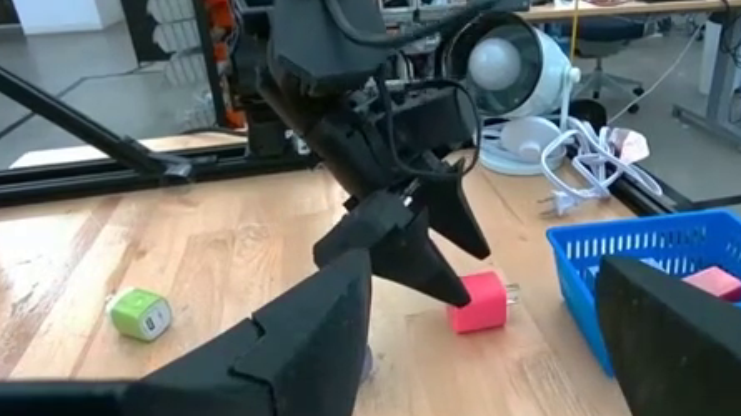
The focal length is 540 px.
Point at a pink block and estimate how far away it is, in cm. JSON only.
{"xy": [483, 315], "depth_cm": 39.1}
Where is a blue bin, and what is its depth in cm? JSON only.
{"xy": [690, 242], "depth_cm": 43.5}
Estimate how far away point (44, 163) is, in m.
0.69
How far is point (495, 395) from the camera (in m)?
0.35
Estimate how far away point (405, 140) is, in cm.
35.9
